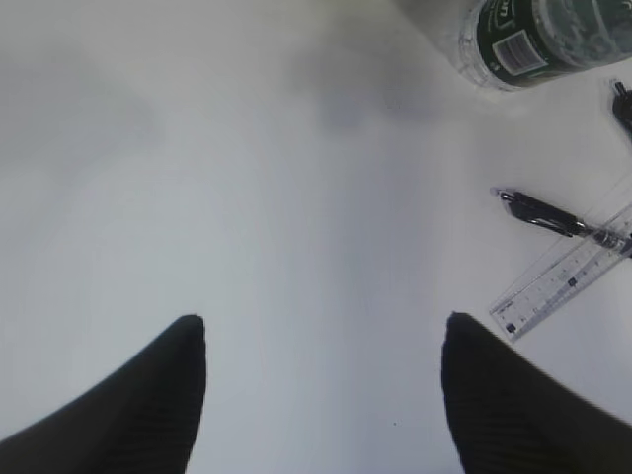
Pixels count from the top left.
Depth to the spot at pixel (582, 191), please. 326mm
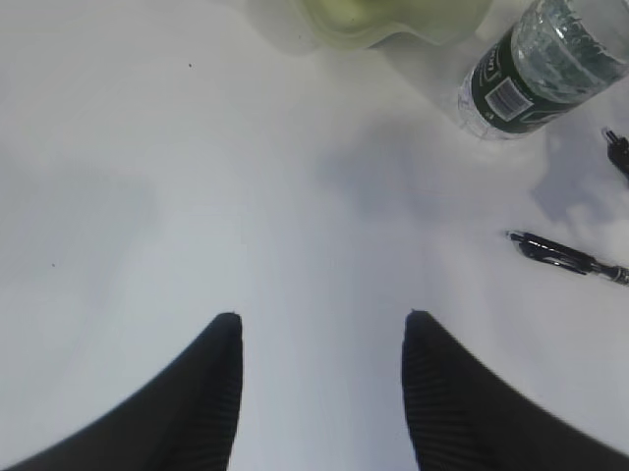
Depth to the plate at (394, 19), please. 325mm
